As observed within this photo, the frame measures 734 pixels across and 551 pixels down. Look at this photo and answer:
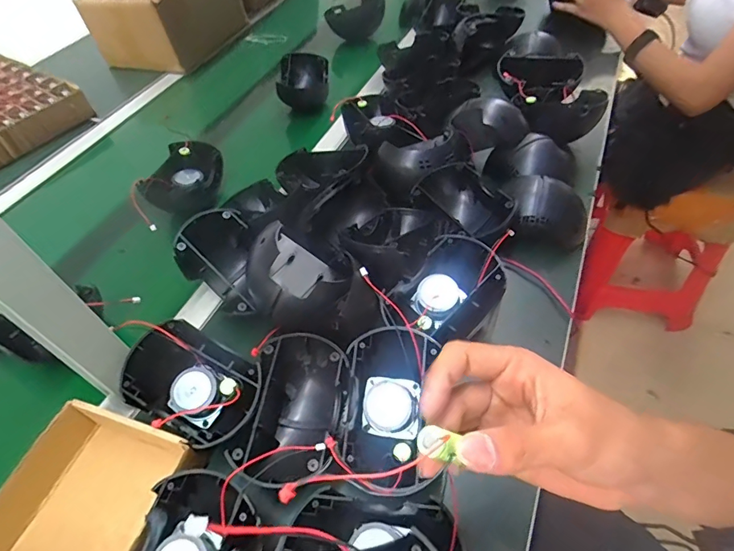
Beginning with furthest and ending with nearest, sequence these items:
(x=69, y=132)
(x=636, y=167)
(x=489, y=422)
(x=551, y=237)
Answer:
(x=636, y=167), (x=69, y=132), (x=551, y=237), (x=489, y=422)

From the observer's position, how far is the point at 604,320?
1.346m

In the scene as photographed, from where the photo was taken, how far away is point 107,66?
1.027m

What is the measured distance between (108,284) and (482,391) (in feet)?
1.772

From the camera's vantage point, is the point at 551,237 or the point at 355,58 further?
the point at 355,58

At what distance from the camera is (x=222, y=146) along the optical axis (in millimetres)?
1106

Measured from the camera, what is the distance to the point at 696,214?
1.017m

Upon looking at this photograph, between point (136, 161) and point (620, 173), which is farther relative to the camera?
point (620, 173)

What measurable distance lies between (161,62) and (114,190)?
29.8 centimetres

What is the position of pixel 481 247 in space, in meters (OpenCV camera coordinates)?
(0.123, -0.030, 0.479)

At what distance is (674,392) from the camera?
1339 millimetres

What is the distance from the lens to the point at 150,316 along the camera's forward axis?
1.867ft

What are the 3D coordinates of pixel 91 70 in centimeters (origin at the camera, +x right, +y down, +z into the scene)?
(-62.6, -46.6, 101.1)

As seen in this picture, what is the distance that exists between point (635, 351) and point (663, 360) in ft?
0.269

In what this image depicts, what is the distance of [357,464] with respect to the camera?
15.02 inches

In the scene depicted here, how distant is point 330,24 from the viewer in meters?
0.992

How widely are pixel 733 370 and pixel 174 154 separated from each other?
61.49 inches

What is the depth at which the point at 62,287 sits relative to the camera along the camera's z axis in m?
0.364

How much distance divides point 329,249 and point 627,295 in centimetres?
108.1

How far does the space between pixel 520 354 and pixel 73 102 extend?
3.132ft

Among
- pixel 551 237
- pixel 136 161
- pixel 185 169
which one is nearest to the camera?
pixel 551 237

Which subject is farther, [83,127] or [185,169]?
[83,127]

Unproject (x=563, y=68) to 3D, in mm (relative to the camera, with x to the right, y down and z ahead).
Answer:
(315, -333, 715)
